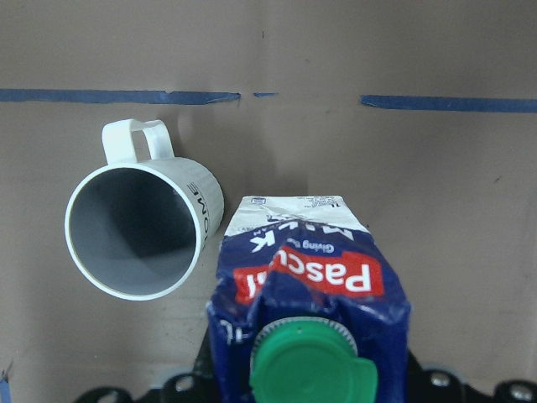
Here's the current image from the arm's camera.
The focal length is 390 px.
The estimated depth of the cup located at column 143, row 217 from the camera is 0.307 metres.
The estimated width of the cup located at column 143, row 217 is 0.077 metres.
